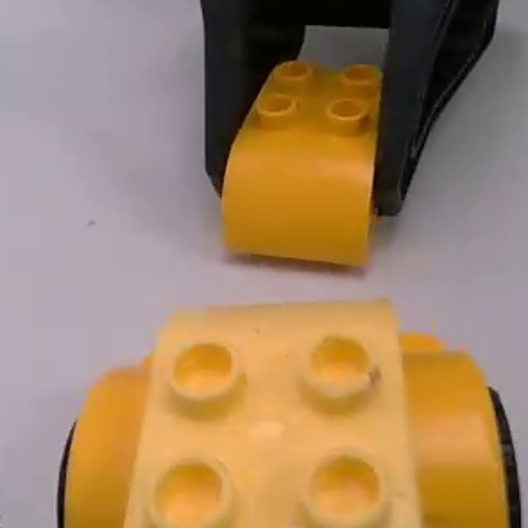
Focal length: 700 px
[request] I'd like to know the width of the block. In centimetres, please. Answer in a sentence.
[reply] To grasp the block, the gripper must open about 3.1 centimetres.
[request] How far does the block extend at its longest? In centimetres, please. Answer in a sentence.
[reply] End to end, the block spans about 4.8 centimetres.
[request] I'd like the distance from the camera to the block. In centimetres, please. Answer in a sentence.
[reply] Along the camera's viewing axis, the block is 14.8 centimetres out.
